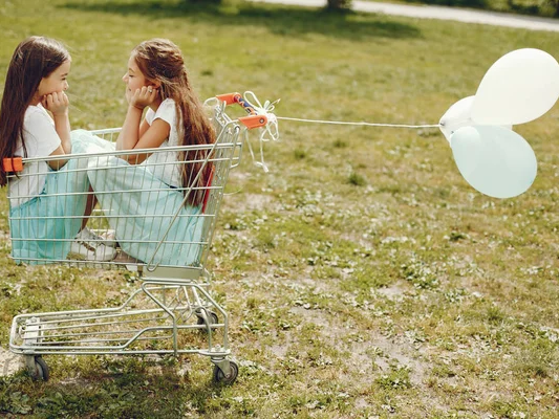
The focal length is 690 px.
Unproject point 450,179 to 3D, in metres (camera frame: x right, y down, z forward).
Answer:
(1.92, -0.34, 7.85)

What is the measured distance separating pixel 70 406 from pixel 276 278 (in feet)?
6.92

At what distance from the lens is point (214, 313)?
4588mm

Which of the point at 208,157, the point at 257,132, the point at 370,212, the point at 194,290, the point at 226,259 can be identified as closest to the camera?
the point at 208,157

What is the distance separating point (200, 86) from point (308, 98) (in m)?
1.71

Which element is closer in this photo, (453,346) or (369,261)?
(453,346)

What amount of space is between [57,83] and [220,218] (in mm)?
2738

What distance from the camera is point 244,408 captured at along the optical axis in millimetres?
3847

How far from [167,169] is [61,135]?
2.14 ft

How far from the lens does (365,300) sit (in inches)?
203

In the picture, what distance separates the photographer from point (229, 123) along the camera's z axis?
146 inches

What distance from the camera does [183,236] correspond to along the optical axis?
152 inches

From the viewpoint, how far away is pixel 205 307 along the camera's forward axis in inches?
171

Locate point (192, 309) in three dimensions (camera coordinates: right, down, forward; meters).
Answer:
(-0.56, 0.64, 4.45)

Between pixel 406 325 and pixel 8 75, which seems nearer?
pixel 8 75

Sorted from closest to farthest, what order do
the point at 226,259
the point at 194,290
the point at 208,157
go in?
1. the point at 208,157
2. the point at 194,290
3. the point at 226,259

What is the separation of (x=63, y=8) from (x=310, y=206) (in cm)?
1281

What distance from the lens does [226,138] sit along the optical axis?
13.0ft

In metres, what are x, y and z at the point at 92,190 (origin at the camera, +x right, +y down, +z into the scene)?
(-1.04, -0.11, 3.87)

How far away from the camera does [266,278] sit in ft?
17.7

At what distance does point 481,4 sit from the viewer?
24.3 meters

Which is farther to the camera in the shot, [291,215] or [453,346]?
[291,215]

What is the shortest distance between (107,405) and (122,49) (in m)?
10.3
